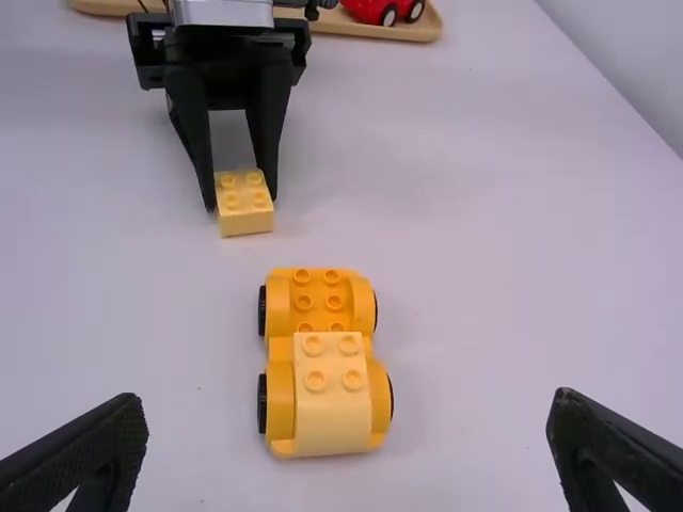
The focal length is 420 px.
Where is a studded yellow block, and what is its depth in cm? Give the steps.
Pixel: (242, 196)
Opposite edges: (241, 171), (247, 234)
Size in pixels = √((247 − 241)² + (234 − 171)²) = 63 px
Physical size ≈ 3.8 cm
Distance from the camera = focal length × physical size / size in pixels = 420 × 3.8 / 63 = 25.3 cm
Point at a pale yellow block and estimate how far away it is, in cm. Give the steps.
Pixel: (333, 400)
Opposite edges: (332, 332), (332, 453)
Size in pixels = 453 − 332 = 121 px
Physical size ≈ 5.2 cm
Distance from the camera = focal length × physical size / size in pixels = 420 × 5.2 / 121 = 18.0 cm
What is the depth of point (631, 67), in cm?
49.0
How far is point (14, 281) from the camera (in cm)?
21.6
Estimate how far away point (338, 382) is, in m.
0.177
